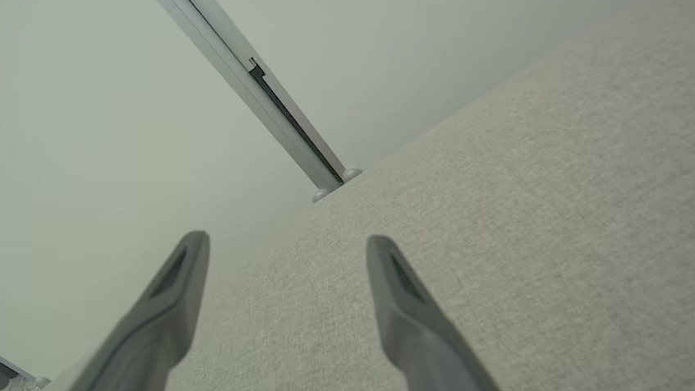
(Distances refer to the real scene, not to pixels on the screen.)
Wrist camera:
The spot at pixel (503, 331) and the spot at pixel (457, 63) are 0.553 m apart.
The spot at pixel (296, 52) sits 0.646 m from the camera.
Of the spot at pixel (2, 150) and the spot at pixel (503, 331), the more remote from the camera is the spot at pixel (2, 150).
